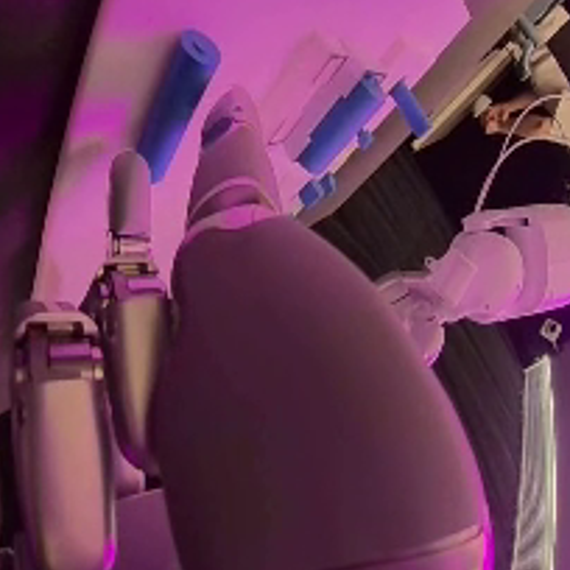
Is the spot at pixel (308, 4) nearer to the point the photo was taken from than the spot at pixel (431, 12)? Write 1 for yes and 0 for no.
1
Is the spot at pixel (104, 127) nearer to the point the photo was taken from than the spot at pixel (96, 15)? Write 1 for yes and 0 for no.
0
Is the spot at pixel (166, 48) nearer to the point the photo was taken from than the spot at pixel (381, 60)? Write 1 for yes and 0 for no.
1
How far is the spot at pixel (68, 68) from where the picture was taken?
9 centimetres
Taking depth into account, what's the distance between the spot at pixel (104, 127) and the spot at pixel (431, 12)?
25 centimetres
